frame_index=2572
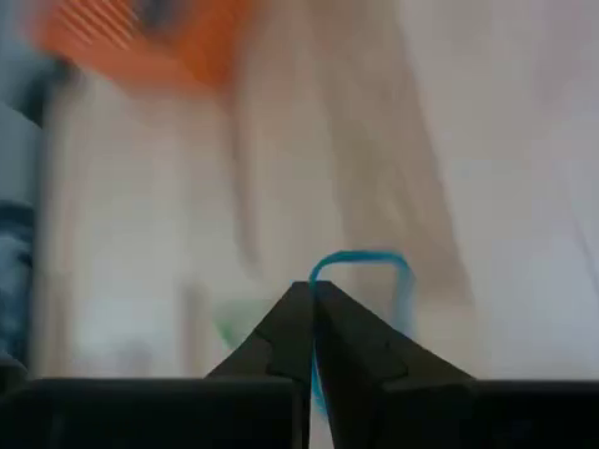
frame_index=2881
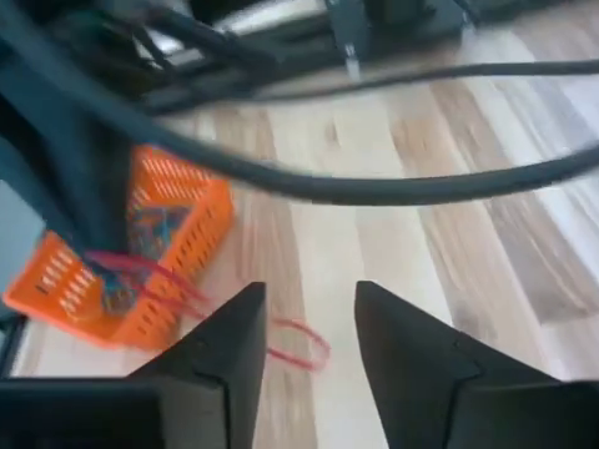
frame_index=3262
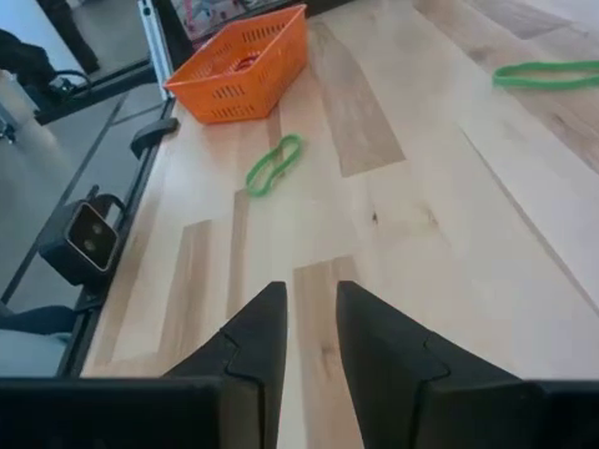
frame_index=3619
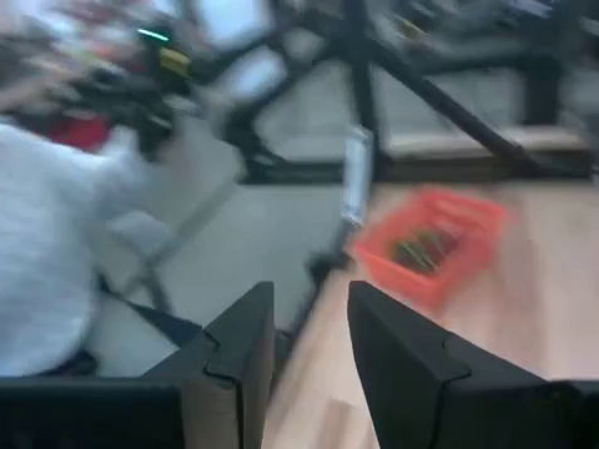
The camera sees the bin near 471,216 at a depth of 51.1 centimeters.
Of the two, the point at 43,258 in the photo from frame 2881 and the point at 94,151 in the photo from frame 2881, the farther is the point at 43,258 in the photo from frame 2881.
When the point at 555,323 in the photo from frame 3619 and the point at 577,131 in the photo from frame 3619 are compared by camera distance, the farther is the point at 577,131 in the photo from frame 3619.
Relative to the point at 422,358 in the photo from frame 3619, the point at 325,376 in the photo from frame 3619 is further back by 34.5 centimeters.
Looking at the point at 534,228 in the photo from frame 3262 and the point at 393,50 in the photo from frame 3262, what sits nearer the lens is the point at 534,228 in the photo from frame 3262.
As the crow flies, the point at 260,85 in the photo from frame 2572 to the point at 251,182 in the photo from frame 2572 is 5.6 centimeters.
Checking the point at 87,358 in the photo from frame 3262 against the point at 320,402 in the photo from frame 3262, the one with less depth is the point at 320,402 in the photo from frame 3262.
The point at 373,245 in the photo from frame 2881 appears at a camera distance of 28.5 centimeters.
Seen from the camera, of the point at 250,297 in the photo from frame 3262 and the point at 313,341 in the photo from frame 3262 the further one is the point at 250,297 in the photo from frame 3262.
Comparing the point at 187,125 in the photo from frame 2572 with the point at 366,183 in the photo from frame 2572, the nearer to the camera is the point at 366,183 in the photo from frame 2572.
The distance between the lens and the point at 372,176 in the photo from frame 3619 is 69.5 centimeters.
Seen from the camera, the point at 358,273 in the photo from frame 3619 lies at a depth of 52.5 centimeters.
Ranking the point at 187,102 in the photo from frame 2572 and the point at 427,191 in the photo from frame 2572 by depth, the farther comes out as the point at 187,102 in the photo from frame 2572.
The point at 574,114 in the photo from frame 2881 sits 30.9 centimeters from the camera.
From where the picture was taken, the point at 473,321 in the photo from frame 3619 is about 42.6 centimeters away.
